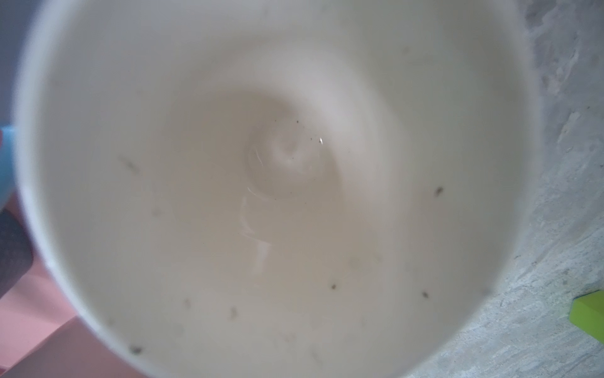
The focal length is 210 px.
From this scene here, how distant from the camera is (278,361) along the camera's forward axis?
6.7cm

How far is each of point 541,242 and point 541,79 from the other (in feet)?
0.423

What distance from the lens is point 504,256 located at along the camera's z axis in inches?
6.92

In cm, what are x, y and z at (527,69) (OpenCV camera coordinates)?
(16.5, -8.6, 14.9)

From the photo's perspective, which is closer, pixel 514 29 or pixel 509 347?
pixel 514 29

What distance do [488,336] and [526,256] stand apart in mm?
91

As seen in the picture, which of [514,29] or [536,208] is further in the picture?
[536,208]

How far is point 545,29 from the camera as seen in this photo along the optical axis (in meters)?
0.134

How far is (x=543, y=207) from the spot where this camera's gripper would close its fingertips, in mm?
227

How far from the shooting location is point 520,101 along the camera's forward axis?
0.526 ft

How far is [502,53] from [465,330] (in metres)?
0.227

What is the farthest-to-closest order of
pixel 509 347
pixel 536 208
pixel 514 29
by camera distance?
pixel 509 347
pixel 536 208
pixel 514 29

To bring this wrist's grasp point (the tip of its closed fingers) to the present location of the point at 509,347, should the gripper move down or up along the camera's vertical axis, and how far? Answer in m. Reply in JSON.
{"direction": "down", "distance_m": 0.098}

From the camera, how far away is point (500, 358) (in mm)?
235

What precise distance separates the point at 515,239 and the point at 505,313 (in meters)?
0.082

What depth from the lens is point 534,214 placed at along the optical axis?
0.580ft

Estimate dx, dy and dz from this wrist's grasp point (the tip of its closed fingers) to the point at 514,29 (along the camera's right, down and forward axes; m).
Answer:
(0.144, -0.154, 0.043)

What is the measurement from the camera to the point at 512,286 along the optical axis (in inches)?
7.88

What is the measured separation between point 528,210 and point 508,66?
0.356 feet

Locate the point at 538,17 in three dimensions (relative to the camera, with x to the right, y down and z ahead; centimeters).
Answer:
(15.1, -10.5, 13.1)

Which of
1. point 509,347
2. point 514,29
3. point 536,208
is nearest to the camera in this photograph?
point 514,29

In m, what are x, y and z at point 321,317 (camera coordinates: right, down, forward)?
(0.011, 0.043, 0.084)

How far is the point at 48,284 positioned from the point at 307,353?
18.8 centimetres

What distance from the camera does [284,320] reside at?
0.081 meters

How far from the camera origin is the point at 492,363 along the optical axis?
0.773 ft
